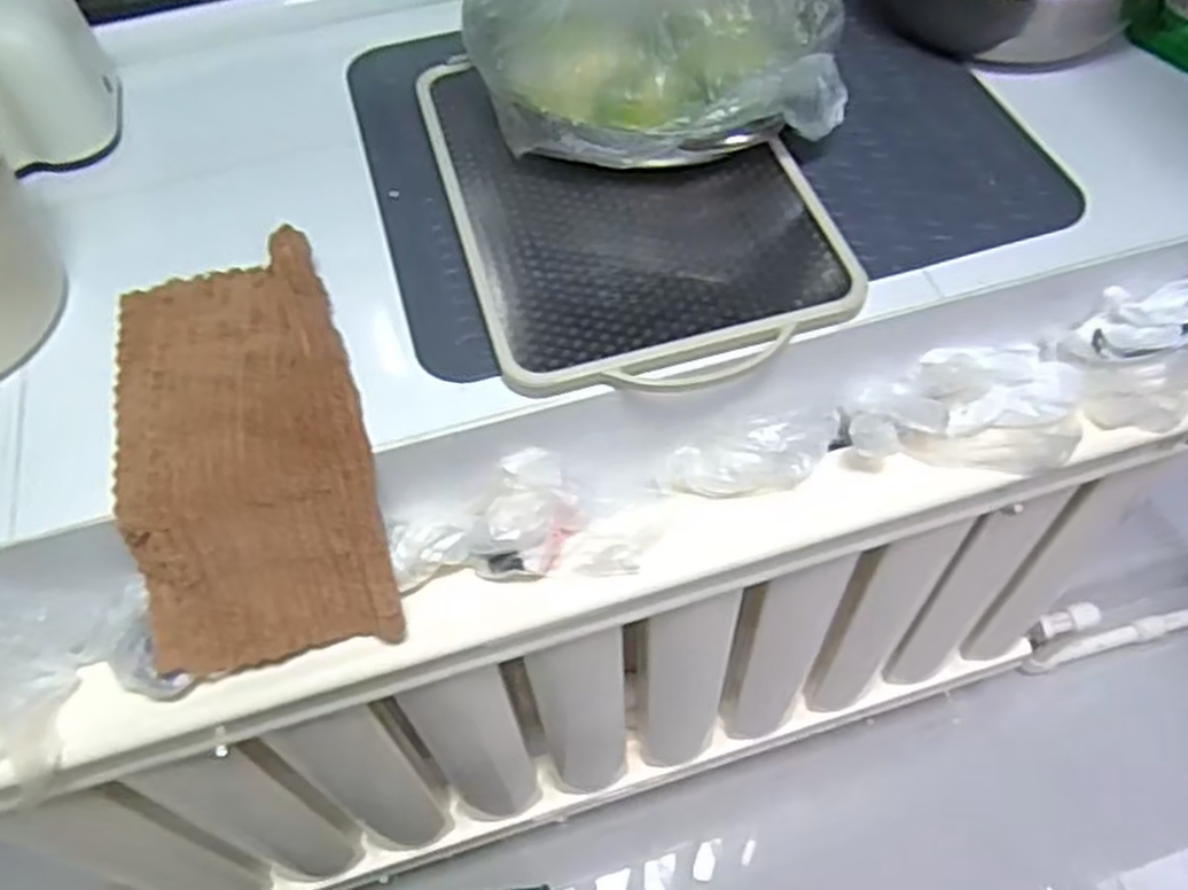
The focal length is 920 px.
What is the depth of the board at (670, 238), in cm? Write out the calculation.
Edges: (459, 238), (847, 241)
Actual span: about 28.0 cm
Span in pixels = sqrt((847 - 459)^2 + (241 - 238)^2) = 388 px
Distance from the camera = focal length * actual span / span in pixels = 920 * 28.0 / 388 = 66.4 cm
